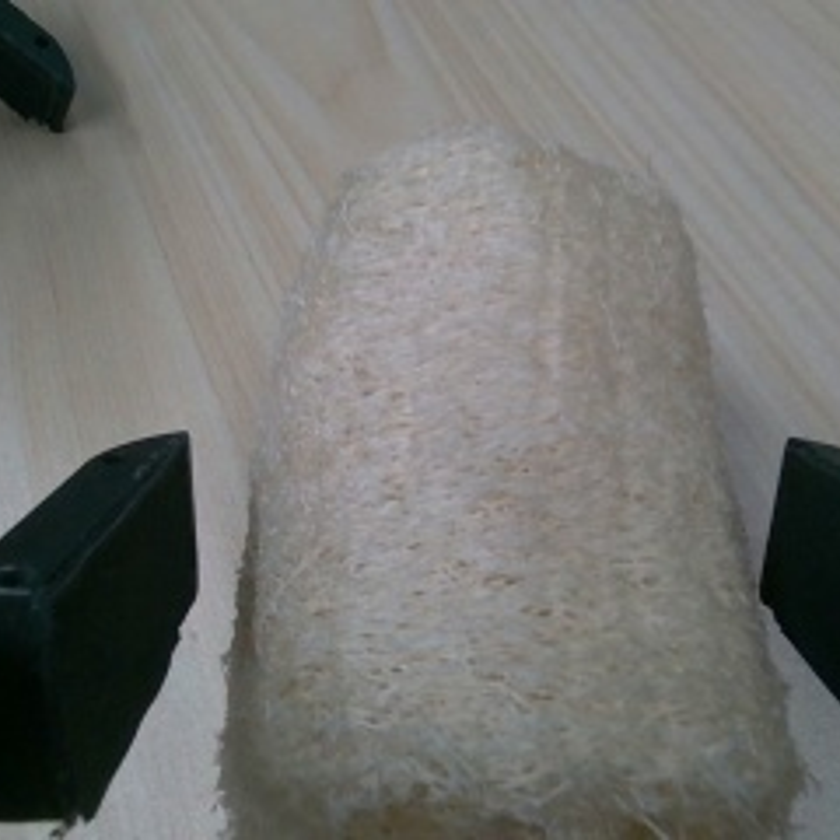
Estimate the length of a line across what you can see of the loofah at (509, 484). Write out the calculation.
Actual size ≈ 5.4 cm
Edge pixels: (257, 484), (726, 484)
Size in the image = 726 - 257 = 469 px
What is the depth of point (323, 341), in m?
0.092
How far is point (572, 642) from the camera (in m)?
0.068
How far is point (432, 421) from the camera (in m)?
0.080
